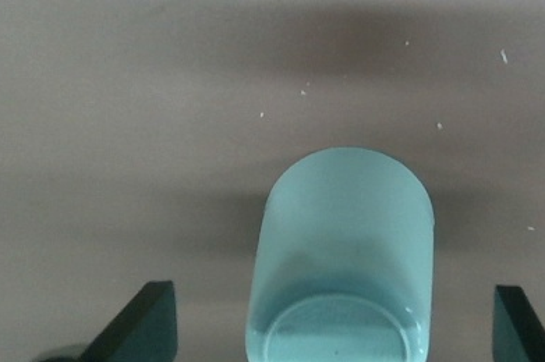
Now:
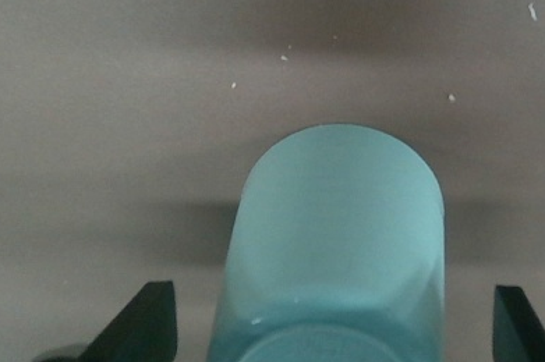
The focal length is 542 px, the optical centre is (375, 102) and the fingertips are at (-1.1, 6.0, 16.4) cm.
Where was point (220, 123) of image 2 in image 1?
[250, 146]
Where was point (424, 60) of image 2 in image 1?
[417, 95]
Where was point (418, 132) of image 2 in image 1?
[412, 154]
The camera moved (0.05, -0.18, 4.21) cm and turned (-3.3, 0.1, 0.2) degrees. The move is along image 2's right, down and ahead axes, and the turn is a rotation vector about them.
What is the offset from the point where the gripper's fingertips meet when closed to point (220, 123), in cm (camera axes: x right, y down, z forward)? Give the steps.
In image 1: (250, 146)
Lens distortion: small
Corrected for the turn = (250, 146) rotated by (3.3, -0.1, -0.2) degrees = (249, 115)
Parallax in x = 249 - 220 = 29 px
Pixels from centre = 249 - 375 = -126 px
Depth = (focal length * move right - pixels from centre * move ahead) / parallax = (542 * 0.05 - (-126) * 4.21) / 29 = (27.1 - (-530.46)) / 29 = 557.56 / 29 = 19.2 cm
Right of the camera = (x - centre x) * depth / focal length = (220 - 375) * 19.2 / 542 = -5.5 cm
Down from the camera = (y - centre y) * depth / focal length = (123 - 102) * 19.2 / 542 = 0.7 cm
From the fingertips = (right, down, depth) - fingertips = (-5.5, 0.7, 19.2) - (-1.1, 6.0, 16.4) = (-4.4, -5.3, 2.8) cm
Between the fingers? no
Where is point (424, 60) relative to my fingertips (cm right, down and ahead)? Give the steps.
In image 1: (417, 95)
Lens distortion: small
Corrected for the turn = (417, 95) rotated by (3.3, -0.1, -0.2) degrees = (416, 64)
Parallax in x = 416 - 424 = -8 px, too small to triangulate
Depth by eye ≈ 18.4 cm
Right of the camera = (x - centre x) * depth / focal length = (424 - 375) * 18.4 / 542 = 1.7 cm
Down from the camera = (y - centre y) * depth / focal length = (60 - 102) * 18.4 / 542 = -1.4 cm
From the fingertips = (right, down, depth) - fingertips = (1.7, -1.4, 18.4) - (-1.1, 6.0, 16.4) = (2.8, -7.4, 2.0) cm
Between the fingers? no
